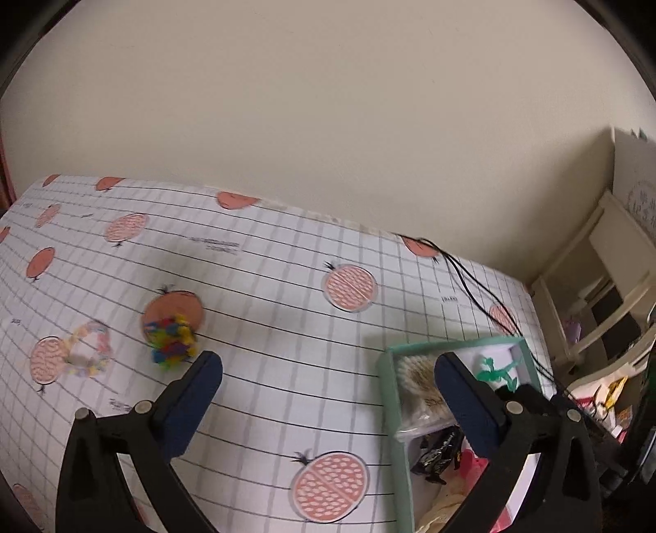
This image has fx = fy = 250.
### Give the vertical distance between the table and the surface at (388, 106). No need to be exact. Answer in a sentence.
Its height is 17 cm.

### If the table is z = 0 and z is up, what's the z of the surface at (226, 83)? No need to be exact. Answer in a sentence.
Its height is 16 cm.

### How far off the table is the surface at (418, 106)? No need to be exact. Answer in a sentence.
Its height is 19 cm.

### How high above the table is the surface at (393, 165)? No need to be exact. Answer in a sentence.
Its height is 9 cm.

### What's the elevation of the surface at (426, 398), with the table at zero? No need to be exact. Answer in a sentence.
It's 5 cm up.

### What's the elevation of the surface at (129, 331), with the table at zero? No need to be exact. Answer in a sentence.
Its height is 0 cm.

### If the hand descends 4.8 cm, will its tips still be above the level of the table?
yes

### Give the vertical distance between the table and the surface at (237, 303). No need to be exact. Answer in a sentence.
It's 0 cm up.

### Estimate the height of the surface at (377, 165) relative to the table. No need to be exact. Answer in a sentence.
Its height is 8 cm.

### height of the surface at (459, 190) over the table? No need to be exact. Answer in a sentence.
It's 9 cm up.

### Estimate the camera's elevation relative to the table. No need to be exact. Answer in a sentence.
The camera is at 22 cm.

